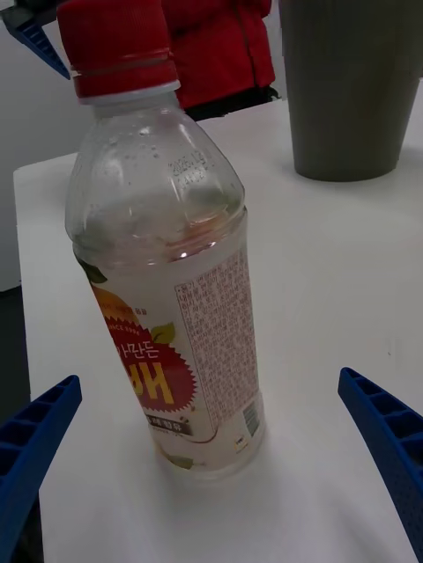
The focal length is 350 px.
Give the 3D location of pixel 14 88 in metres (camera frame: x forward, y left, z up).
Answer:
(1.283, 0.726, 0.737)

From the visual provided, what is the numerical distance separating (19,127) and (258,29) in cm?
95.6

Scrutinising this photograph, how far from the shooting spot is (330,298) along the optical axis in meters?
0.29

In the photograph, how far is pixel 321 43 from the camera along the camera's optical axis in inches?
15.90

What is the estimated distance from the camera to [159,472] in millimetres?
190

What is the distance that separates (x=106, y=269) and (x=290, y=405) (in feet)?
0.51

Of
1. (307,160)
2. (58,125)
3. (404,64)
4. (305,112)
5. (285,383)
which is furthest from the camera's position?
(58,125)

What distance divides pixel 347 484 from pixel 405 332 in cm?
12.8

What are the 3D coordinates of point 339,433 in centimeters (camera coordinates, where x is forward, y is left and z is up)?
(19.5, -7.5, -8.5)

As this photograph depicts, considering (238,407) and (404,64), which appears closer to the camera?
(238,407)

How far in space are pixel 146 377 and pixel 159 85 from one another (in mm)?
108

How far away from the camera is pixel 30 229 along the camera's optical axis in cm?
50.9

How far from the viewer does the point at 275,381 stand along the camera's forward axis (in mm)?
231

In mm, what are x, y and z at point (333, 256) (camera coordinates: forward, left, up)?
(350, -127, 28)

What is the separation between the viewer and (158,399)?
0.501ft

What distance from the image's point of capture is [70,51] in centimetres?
9.7

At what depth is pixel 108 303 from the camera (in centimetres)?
12.5

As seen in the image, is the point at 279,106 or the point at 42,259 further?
the point at 279,106

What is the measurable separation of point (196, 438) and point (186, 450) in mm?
14

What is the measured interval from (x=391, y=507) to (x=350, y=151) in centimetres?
43.6

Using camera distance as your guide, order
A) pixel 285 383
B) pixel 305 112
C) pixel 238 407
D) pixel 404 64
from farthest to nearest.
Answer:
pixel 305 112 → pixel 404 64 → pixel 285 383 → pixel 238 407

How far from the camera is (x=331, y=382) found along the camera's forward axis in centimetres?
22.5

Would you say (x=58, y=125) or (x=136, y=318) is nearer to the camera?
(x=136, y=318)
